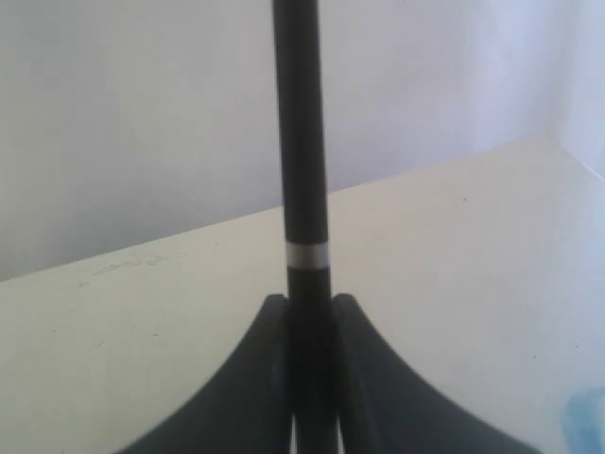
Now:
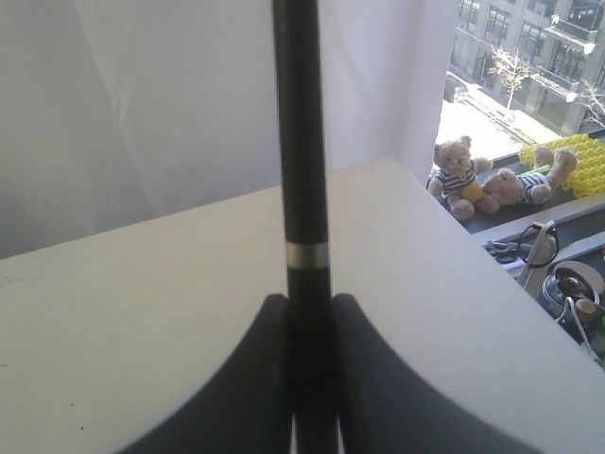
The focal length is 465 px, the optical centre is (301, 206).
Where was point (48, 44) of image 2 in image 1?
[200, 44]
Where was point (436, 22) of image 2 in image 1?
out of view
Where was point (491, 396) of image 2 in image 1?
out of view
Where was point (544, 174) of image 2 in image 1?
out of view
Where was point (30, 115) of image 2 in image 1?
[184, 114]
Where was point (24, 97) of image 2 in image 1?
[179, 96]
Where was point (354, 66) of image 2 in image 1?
[504, 42]
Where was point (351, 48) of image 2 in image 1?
[501, 22]
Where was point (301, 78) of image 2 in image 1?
moved
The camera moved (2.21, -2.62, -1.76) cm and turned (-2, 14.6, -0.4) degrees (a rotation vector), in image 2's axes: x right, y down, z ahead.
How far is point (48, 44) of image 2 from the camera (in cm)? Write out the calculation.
In image 1: (200, 44)
Lens distortion: small
Corrected for the turn = (200, 44) rotated by (2, -14.6, 0.4) degrees = (64, 8)
Disparity in y = 8 - 44 = -36 px
Pixels from centre = 8 - 206 = -198 px
Depth = (focal length * move down - pixels from centre * move ahead) / disparity = (465 * (-2.62) - (-198) * (-1.76)) / (-36) = (-1218.3 - 348.48) / (-36) = -1566.78 / (-36) = 43.5 cm
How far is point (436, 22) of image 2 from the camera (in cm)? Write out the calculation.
In image 1: out of view, so can't triangulate
Estimated depth ≈ 53.7 cm
